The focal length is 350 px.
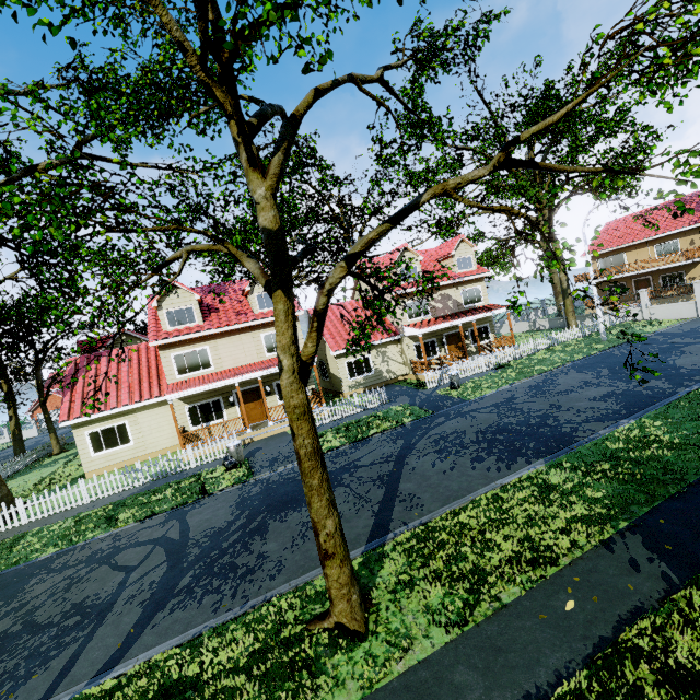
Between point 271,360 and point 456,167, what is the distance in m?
37.4

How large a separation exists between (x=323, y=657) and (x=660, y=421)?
36.4 ft

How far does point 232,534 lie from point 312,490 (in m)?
5.88

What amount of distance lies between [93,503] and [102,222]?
14.5 metres

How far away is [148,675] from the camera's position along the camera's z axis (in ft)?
18.5

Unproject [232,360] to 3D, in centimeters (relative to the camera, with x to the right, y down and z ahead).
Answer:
(-688, 61, 2047)

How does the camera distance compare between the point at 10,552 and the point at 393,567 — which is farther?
the point at 10,552

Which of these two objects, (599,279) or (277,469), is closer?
(277,469)

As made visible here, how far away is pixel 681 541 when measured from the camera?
19.0 feet

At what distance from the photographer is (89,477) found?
61.1 feet

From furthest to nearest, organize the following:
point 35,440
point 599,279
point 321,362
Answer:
point 35,440 → point 599,279 → point 321,362

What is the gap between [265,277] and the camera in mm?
5727

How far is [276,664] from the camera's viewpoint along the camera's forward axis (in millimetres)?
5289

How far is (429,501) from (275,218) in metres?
7.72

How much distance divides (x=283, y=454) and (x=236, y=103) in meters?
13.4

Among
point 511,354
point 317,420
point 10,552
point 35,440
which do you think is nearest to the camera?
point 10,552

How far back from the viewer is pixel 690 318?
2425 centimetres

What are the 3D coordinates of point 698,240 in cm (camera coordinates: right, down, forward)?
(3101, -979, 3116)

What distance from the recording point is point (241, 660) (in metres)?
5.49

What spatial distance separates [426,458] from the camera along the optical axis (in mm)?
11680

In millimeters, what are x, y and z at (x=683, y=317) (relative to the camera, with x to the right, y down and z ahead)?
(23997, -2325, 25219)

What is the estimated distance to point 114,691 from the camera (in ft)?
18.3
